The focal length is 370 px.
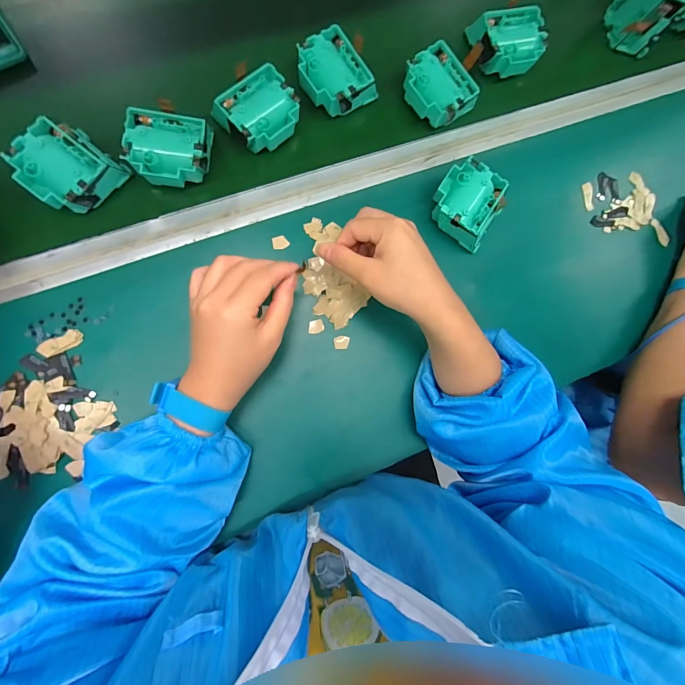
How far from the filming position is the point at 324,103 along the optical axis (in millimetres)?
404

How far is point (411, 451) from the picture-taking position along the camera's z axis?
1.342 ft

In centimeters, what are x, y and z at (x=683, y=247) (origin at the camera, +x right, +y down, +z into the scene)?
(43.6, -12.1, 46.7)

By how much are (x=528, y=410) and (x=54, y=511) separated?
0.41m

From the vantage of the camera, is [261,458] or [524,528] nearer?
[524,528]

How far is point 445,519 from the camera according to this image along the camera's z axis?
301 mm

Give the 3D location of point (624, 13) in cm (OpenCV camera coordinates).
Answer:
(36.6, -42.8, 47.5)

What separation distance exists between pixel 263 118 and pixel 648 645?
19.19 inches

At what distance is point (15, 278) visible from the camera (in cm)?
36.2

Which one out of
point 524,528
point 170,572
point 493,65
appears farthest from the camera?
point 493,65

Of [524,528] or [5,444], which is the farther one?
[5,444]

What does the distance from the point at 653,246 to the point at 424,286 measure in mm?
384

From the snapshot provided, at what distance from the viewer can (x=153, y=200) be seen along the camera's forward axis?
397mm

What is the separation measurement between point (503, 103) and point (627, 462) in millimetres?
457

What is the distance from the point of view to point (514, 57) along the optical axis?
43.3 cm

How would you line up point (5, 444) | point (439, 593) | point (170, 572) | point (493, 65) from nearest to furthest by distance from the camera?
point (439, 593), point (170, 572), point (5, 444), point (493, 65)

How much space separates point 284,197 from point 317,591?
0.38m

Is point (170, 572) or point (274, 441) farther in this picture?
point (274, 441)

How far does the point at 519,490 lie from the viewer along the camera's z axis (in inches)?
12.51

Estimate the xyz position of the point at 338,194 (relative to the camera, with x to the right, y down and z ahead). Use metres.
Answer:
(-0.004, -0.170, 0.421)

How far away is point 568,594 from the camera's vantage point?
0.666 ft

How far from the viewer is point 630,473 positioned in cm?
38.4

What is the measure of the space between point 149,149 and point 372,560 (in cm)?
42.4
